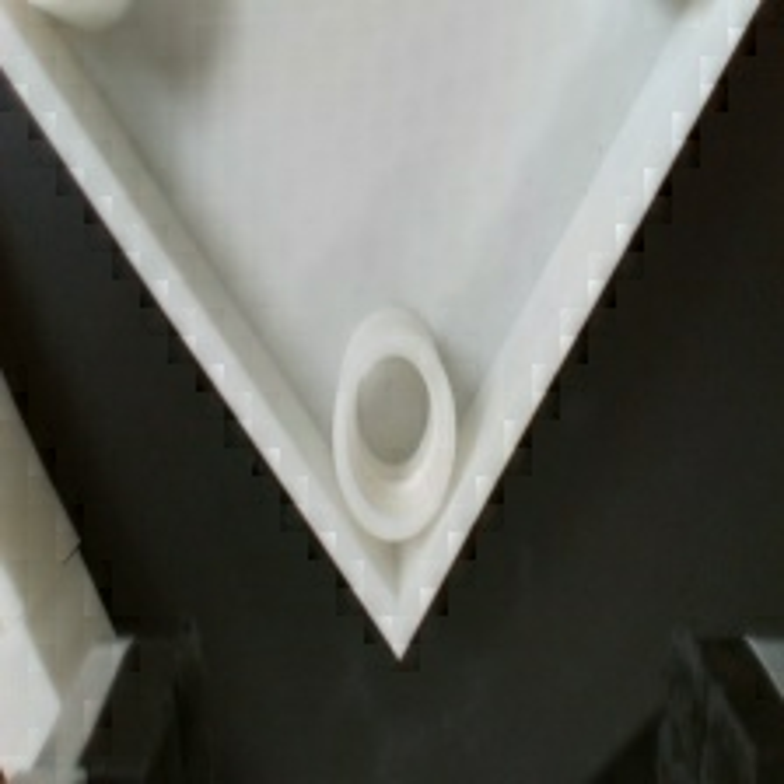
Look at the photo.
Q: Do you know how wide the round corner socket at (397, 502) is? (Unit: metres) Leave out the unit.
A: 0.033
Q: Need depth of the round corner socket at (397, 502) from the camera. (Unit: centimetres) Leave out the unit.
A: 15.9
